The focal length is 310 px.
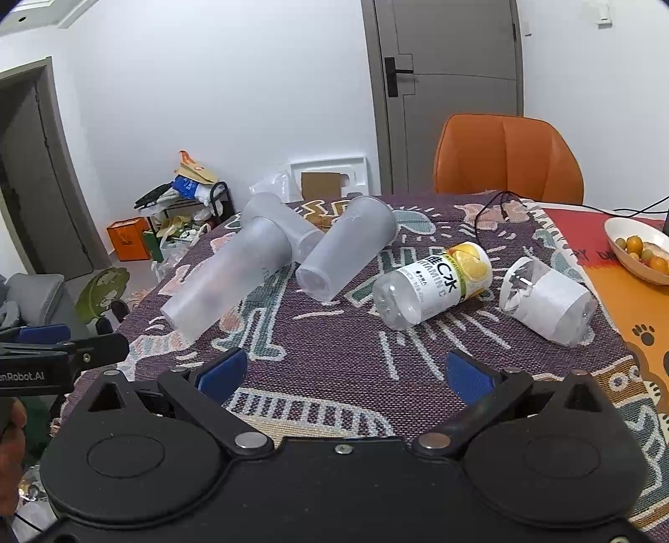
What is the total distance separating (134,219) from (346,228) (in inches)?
91.41

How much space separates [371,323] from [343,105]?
1552mm

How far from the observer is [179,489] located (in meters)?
0.04

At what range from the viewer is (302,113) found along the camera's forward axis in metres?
1.58

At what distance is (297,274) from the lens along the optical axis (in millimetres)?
364

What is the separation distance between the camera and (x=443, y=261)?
307 mm

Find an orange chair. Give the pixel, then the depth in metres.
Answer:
[508,159], 0.755 metres

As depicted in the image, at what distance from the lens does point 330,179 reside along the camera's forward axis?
1.72m

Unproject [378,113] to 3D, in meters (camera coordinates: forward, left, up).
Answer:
(1.518, -0.187, 0.880)

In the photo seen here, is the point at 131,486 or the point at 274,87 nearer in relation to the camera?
the point at 131,486

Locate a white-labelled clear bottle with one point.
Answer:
[547,300]

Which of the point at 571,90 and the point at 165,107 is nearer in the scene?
the point at 571,90

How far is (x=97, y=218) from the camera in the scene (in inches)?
78.06

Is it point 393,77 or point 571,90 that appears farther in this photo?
point 393,77

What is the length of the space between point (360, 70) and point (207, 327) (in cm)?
159.0

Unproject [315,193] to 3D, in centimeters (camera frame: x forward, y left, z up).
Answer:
(176.9, 16.6, 48.6)

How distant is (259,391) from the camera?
274mm

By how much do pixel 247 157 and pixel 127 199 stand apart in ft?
3.82

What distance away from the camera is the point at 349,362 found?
294mm
